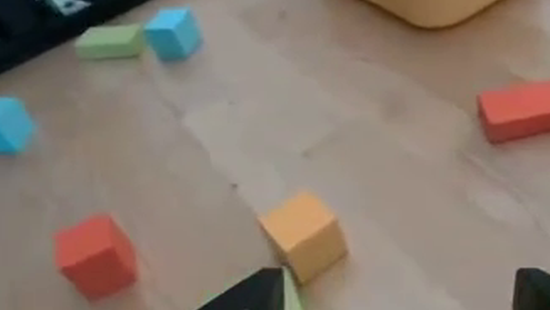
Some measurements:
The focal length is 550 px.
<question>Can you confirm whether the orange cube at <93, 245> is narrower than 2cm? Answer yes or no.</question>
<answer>no</answer>
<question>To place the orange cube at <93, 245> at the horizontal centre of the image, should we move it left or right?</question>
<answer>right</answer>
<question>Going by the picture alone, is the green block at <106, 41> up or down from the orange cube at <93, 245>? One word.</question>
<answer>up</answer>
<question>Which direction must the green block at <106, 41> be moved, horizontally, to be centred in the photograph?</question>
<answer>right</answer>
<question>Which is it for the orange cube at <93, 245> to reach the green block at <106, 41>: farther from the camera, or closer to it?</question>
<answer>farther</answer>
